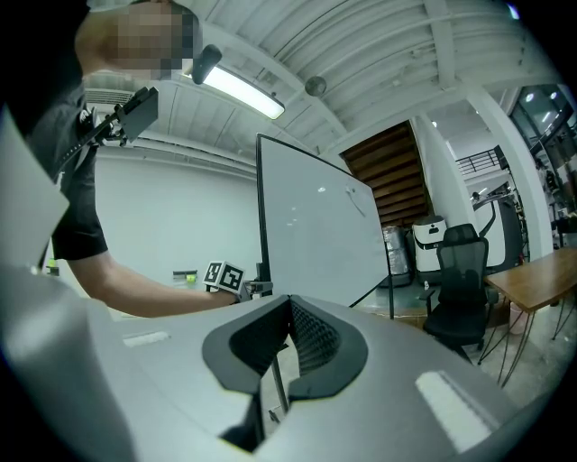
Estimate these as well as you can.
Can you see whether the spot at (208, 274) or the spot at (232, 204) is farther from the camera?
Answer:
The spot at (232, 204).
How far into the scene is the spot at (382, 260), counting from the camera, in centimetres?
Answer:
99.2 centimeters.
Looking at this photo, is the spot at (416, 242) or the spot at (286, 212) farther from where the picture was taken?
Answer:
The spot at (416, 242).
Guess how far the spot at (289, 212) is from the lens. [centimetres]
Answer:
55.4 centimeters.
